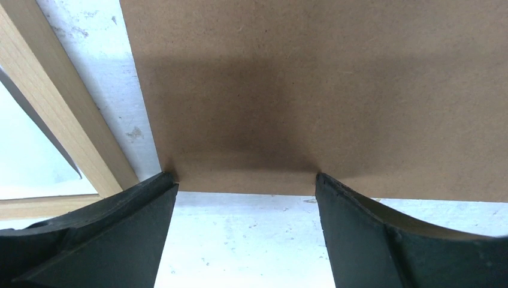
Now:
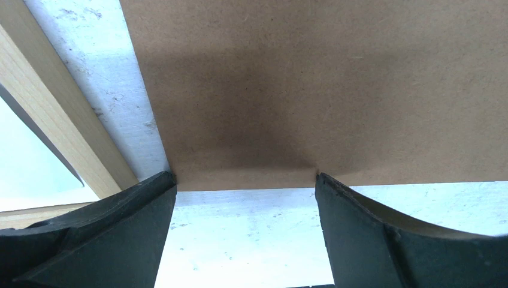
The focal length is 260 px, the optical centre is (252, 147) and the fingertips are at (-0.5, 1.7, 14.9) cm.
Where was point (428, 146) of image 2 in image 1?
[413, 162]
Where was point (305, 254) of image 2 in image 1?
[279, 265]
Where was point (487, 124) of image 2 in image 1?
[472, 145]
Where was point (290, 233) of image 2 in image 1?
[265, 244]
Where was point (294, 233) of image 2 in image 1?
[269, 244]
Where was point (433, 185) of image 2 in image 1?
[416, 201]
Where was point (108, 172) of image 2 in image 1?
[106, 165]
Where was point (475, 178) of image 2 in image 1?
[459, 197]
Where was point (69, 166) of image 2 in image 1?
[67, 156]
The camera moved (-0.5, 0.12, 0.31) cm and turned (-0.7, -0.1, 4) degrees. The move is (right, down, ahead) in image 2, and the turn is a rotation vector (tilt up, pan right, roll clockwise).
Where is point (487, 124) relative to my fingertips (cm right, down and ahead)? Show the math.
In image 1: (472, 145)
Lens distortion: small
Without the rotation = (472, 145) rotated by (0.7, 0.1, -4) degrees = (472, 126)
Shift in x = 472 - 487 = -15 px
Pixels from centre = 472 - 252 = 220 px
Depth = (focal length × move right - pixels from centre × move ahead) / shift = (260 × (-0.5) - 220 × 0.31) / (-15) = (-130 - 68.2) / (-15) = -198.2 / (-15) = 13.2 cm
Right of the camera ≈ 12.1 cm
Down from the camera ≈ -1.2 cm
From the fingertips = (right, down, depth) - fingertips = (12.1, -1.2, 13.2) - (-0.5, 1.7, 14.9) = (12.6, -2.9, -1.7) cm
Between the fingers? no
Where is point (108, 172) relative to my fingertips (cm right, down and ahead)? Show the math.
In image 1: (106, 165)
Lens distortion: small
Without the rotation = (106, 165) rotated by (0.7, 0.1, -4) degrees = (108, 172)
Shift in x = 108 - 108 = 0 px, too small to triangulate
Depth by eye ≈ 13.0 cm
Right of the camera = (x - centre x) × depth / focal length = (108 - 252) × 13.0 / 260 = -7.2 cm
Down from the camera = (y - centre y) × depth / focal length = (172 - 147) × 13.0 / 260 = 1.2 cm
From the fingertips = (right, down, depth) - fingertips = (-7.2, 1.2, 13.0) - (-0.5, 1.7, 14.9) = (-6.7, -0.5, -1.9) cm
Between the fingers? no
